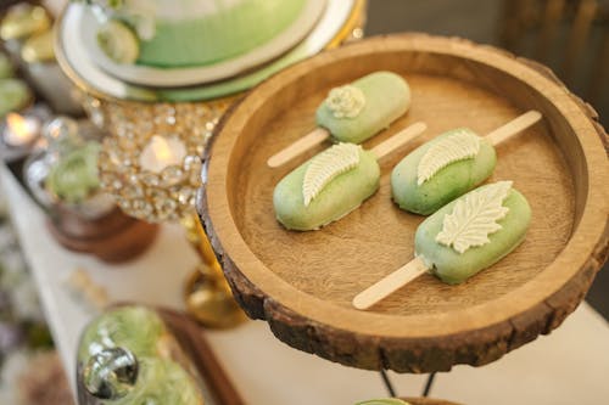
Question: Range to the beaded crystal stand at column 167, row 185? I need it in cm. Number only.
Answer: 69.4

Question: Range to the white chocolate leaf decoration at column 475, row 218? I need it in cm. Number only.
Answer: 55.9

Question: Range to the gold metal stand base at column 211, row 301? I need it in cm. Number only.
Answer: 87.8

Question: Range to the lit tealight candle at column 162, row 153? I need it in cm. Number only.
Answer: 74.1

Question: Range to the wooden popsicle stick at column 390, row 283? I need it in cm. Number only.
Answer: 55.5

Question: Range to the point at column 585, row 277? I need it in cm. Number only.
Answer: 51.8

